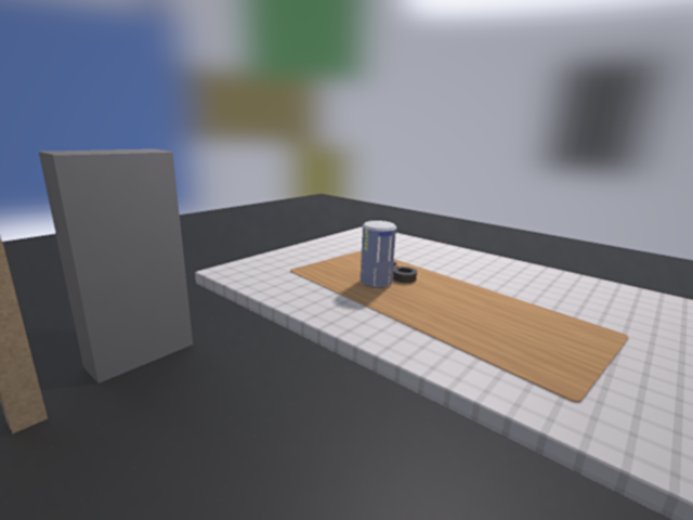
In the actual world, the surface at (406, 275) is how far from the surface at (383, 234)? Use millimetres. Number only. 114
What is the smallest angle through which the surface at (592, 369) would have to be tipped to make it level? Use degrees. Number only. 0
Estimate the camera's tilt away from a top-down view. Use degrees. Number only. 71
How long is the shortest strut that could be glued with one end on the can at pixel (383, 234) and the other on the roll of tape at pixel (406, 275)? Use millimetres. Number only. 9
